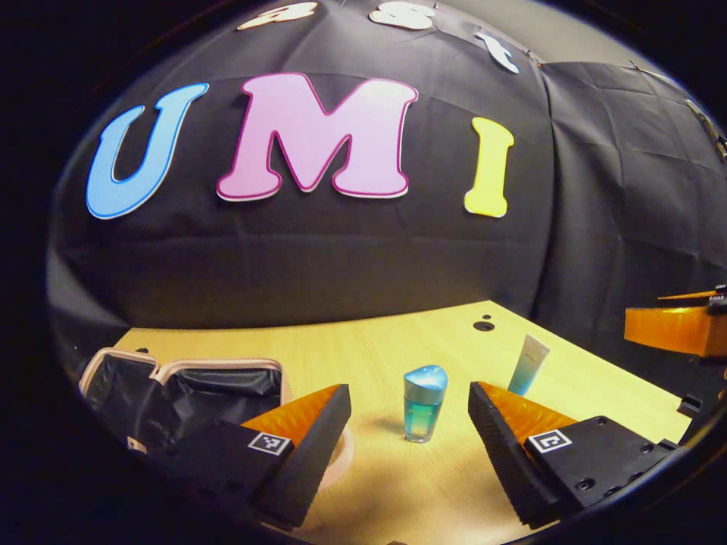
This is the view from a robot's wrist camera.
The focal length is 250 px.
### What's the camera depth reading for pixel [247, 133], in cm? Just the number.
33.1

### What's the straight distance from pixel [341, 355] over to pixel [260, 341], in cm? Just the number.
18.8

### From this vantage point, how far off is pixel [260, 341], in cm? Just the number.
48.7

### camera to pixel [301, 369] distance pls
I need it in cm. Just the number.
40.7

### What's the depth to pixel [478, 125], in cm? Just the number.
47.1

